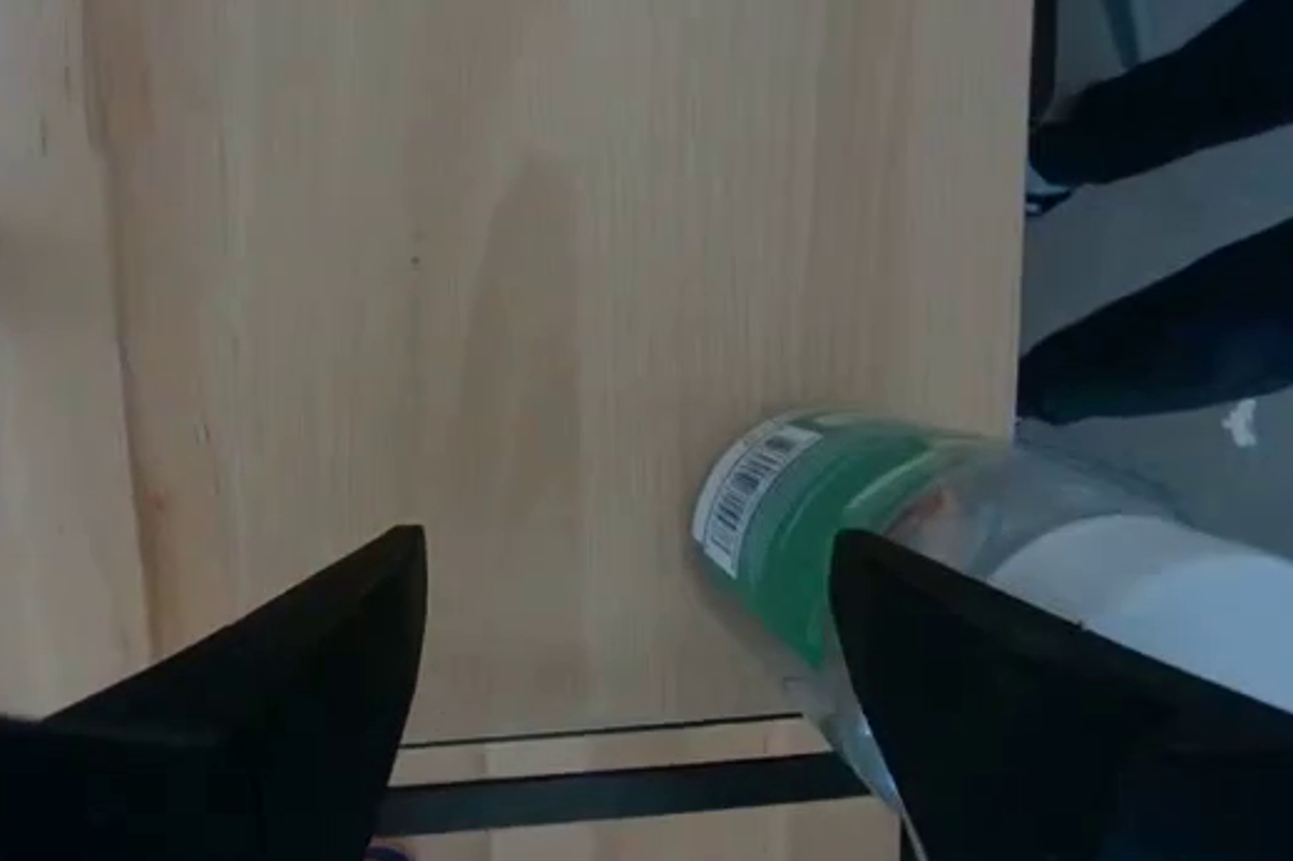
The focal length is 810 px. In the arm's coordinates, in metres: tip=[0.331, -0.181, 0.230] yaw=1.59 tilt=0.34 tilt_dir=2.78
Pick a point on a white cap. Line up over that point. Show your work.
White cap: pixel (1207, 603)
Going straight down, the gripper lands at: (562, 497)
Gap right in the image ≈ 0.067 m
Gap up in the image ≈ -0.002 m
Image right, in the arm's axes = (cos(yaw), sin(yaw)) = (cos(1.59), sin(1.59)) = (-0.019, 1.000)
Image up, in the arm's axes = (-sin(yaw), cos(yaw)) = (-1.000, -0.019)
Move = gap right · image right + gap up · image up = 0.067 · (-0.019, 1.000) + (-0.002) · (-1.000, -0.019) = (0.001, 0.067) m
Goal = tip + move = (0.331, -0.181) + (0.001, 0.067) = (0.332, -0.114) m
Length of the move = √(0.001² + 0.067²) = 0.067 m
Lined up before the move (within 0.02 m)? 0.067 ≥ 0.02, so no
